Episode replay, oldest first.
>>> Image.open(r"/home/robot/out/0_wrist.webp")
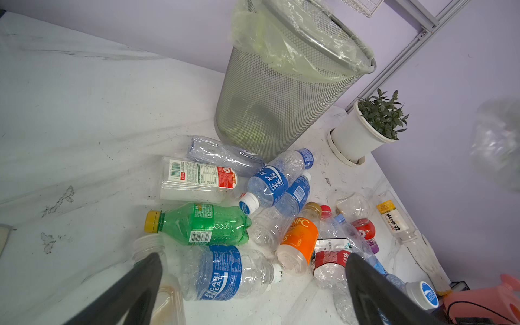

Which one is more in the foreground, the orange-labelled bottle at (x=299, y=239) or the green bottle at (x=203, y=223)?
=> green bottle
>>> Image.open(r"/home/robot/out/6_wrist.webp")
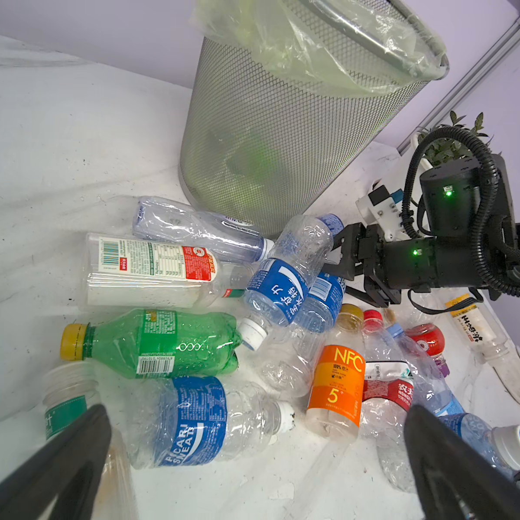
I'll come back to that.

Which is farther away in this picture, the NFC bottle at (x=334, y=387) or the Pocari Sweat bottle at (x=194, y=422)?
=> NFC bottle
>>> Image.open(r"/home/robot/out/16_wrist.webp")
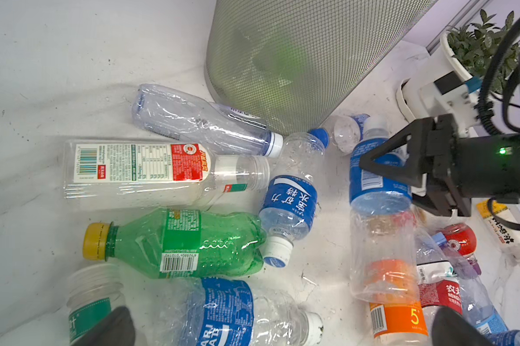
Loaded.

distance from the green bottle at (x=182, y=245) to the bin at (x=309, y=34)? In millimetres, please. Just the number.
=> 225
